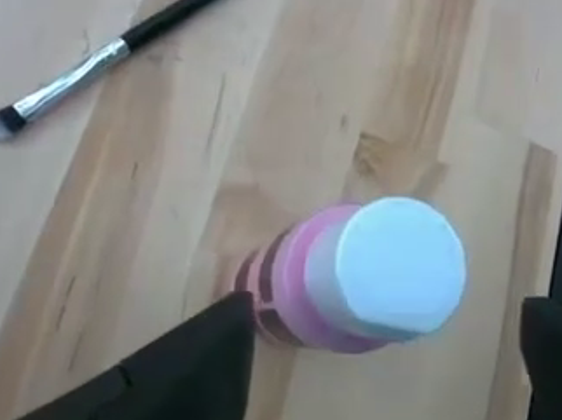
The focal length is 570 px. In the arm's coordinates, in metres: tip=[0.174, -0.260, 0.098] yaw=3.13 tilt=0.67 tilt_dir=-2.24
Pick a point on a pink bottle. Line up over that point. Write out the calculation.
Pink bottle: at (351, 274)
Going straight down, the gripper lands at: (390, 318)
Error right in the image ≈ -0.005 m
Error up in the image ≈ 0.009 m
Image right, in the arm's axes = (cos(yaw), sin(yaw)) = (cos(3.13), sin(3.13)) = (-1.000, 0.012)
Image up, in the arm's axes = (-sin(yaw), cos(yaw)) = (-0.012, -1.000)
Move = error right * image right + error up * image up = -0.005 * (-1.000, 0.012) + 0.009 * (-0.012, -1.000) = (0.005, -0.009) m
New position = tip + move = (0.174, -0.260) + (0.005, -0.009) = (0.179, -0.269) m
Length of the move = sqrt(0.005^2 + (-0.009)^2) = 0.010 m
Lined up already (within 0.02 m)? 0.010 < 0.02, so yes
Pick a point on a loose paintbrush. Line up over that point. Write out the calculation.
Loose paintbrush: at (161, 23)
Going straight down, the gripper lands at: (390, 318)
Error right in the image ≈ -0.034 m
Error up in the image ≈ 0.100 m
Image right, in the arm's axes = (cos(yaw), sin(yaw)) = (cos(3.13), sin(3.13)) = (-1.000, 0.012)
Image up, in the arm's axes = (-sin(yaw), cos(yaw)) = (-0.012, -1.000)
Move = error right * image right + error up * image up = -0.034 * (-1.000, 0.012) + 0.100 * (-0.012, -1.000) = (0.033, -0.100) m
New position = tip + move = (0.174, -0.260) + (0.033, -0.100) = (0.207, -0.360) m
Length of the move = sqrt(0.033^2 + (-0.100)^2) = 0.105 m
Lined up already (within 0.02 m)? 0.105 >= 0.02, so no
